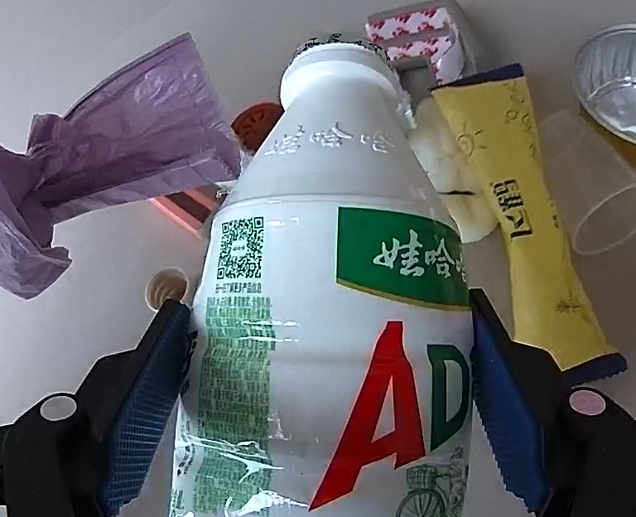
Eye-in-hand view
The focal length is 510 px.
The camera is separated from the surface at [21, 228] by 136 mm.
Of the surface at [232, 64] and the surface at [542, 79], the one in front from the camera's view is the surface at [542, 79].
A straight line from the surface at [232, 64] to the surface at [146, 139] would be 199 mm long.
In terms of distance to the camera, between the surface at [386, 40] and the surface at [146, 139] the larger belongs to the surface at [386, 40].
